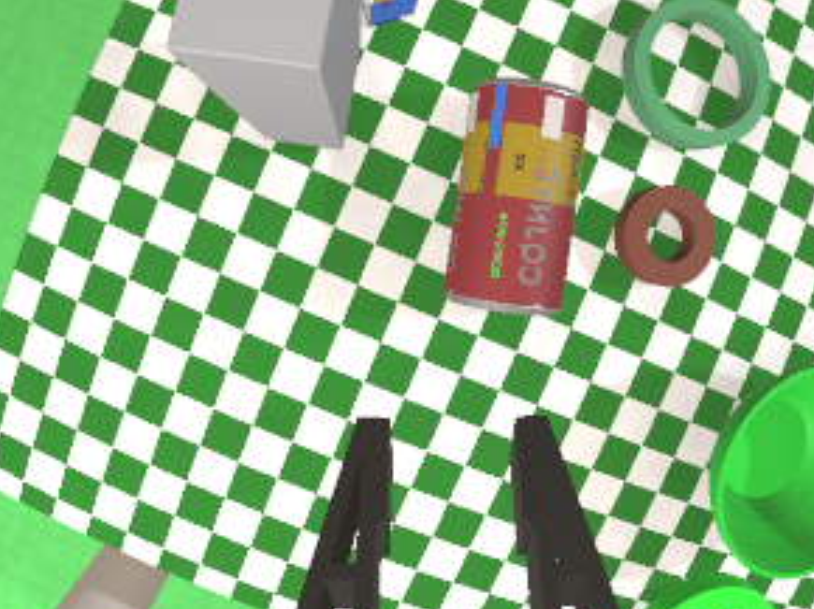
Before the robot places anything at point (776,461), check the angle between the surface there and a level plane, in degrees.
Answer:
0
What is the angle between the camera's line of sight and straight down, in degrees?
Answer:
7
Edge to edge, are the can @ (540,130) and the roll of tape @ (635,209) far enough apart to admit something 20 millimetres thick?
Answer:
Yep
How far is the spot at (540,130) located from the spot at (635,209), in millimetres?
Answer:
93
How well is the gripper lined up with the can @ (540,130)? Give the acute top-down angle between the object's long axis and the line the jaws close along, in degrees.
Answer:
82
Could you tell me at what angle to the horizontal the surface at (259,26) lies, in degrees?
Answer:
0
